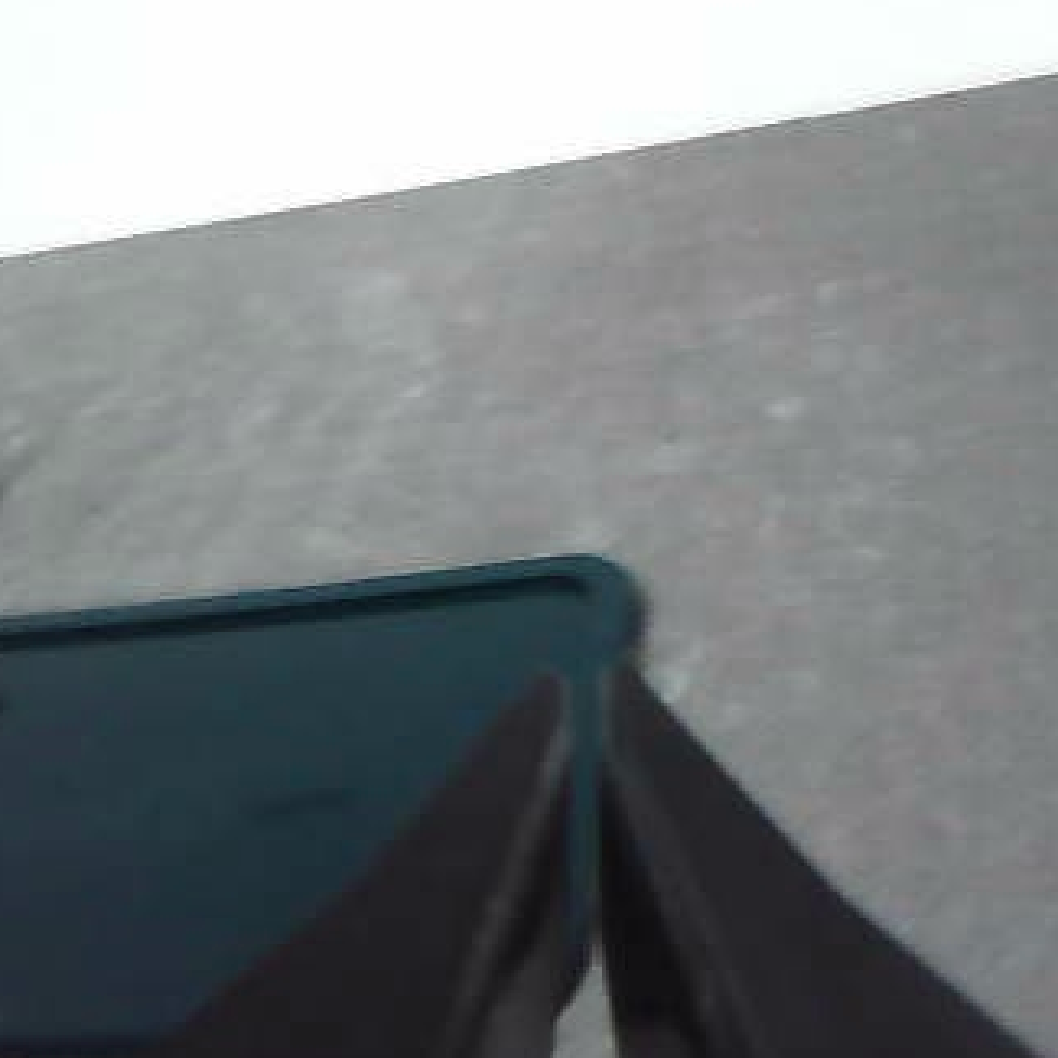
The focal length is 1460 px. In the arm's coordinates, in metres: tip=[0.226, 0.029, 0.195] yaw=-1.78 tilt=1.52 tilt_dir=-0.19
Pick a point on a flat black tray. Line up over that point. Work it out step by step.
Flat black tray: at (96, 825)
Spot straight below the gripper: below the image
Offset right in the image ~ -0.178 m
Offset up in the image ~ 0.209 m
Image right, in the arm's axes = (cos(yaw), sin(yaw)) = (cos(-1.78), sin(-1.78)) = (-0.208, -0.978)
Image up, in the arm's axes = (-sin(yaw), cos(yaw)) = (0.978, -0.208)
Move = offset right * image right + offset up * image up = -0.178 * (-0.208, -0.978) + 0.209 * (0.978, -0.208) = (0.241, 0.131) m
New position = tip + move = (0.226, 0.029) + (0.241, 0.131) = (0.467, 0.160) m
Length of the move = sqrt(0.241**2 + 0.131**2) = 0.274 m
Lined up already (within 0.02 m)? 0.274 >= 0.02, so no
